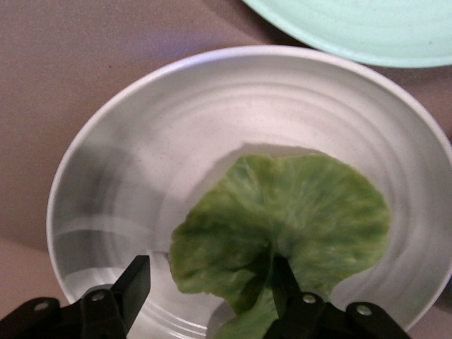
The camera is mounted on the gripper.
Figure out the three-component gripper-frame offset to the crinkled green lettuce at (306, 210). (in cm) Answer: Right: 4.9 cm, then up: 4.6 cm, then back: 2.4 cm
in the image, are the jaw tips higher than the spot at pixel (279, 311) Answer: Yes
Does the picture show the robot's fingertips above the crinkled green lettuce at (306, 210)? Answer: No
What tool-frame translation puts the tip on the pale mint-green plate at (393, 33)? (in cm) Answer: Right: 7.5 cm, then up: 12.1 cm, then back: 4.8 cm
